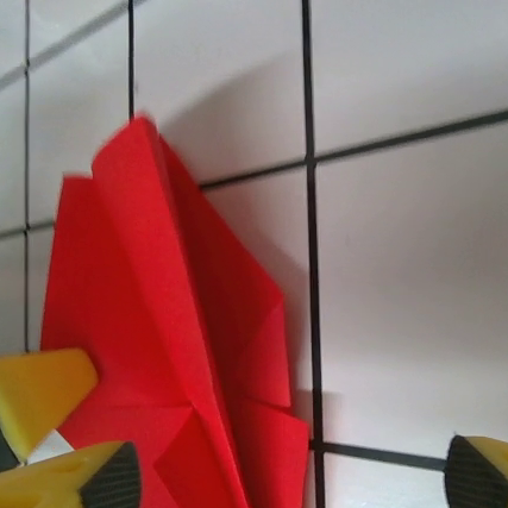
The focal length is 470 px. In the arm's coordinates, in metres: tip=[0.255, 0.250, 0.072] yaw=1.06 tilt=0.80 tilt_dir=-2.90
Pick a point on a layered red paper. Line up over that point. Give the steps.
Layered red paper: at (173, 309)
Where the gripper would land: (411, 414)
Error right in the picture ~ -0.075 m
Error up in the picture ~ 0.035 m
Picture right, in the arm's axes = (cos(yaw), sin(yaw)) = (cos(1.06), sin(1.06)) = (0.489, 0.872)
Picture up, in the arm's axes = (-sin(yaw), cos(yaw)) = (-0.872, 0.489)
Move = error right * picture right + error up * picture up = -0.075 * (0.489, 0.872) + 0.035 * (-0.872, 0.489) = (-0.067, -0.048) m
Target = tip + move = (0.255, 0.250) + (-0.067, -0.048) = (0.188, 0.202) m
Distance to move = sqrt((-0.067)**2 + (-0.048)**2) = 0.082 m
Lined up before the move (within 0.02 m)? 0.082 >= 0.02, so no
